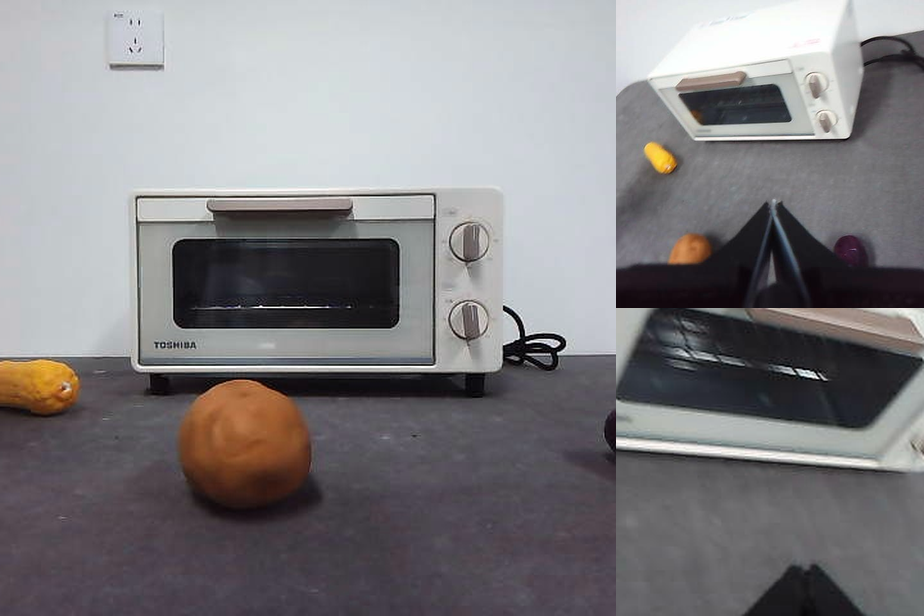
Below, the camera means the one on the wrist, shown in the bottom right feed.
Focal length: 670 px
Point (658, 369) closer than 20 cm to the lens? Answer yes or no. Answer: No
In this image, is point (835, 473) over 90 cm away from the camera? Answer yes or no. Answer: No
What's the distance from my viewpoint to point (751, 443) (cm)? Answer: About 52.7 cm
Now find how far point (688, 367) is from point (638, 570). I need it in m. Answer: About 0.139 m
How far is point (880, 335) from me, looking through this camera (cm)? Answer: About 42.3 cm
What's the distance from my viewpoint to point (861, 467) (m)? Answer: About 0.591 m
